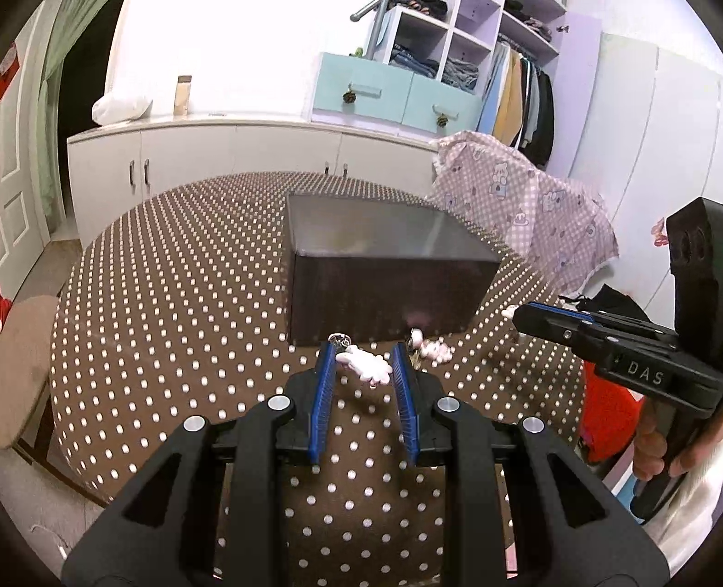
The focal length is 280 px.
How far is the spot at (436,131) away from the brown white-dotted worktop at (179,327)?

1.209 metres

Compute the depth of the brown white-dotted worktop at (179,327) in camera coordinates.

Depth: 0.158 metres.

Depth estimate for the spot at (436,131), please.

Its depth is about 1.033 metres.

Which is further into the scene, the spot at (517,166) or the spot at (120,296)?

The spot at (517,166) is deeper.

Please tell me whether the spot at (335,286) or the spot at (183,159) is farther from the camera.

The spot at (183,159), it's more distant.

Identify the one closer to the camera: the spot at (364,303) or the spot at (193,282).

The spot at (364,303).

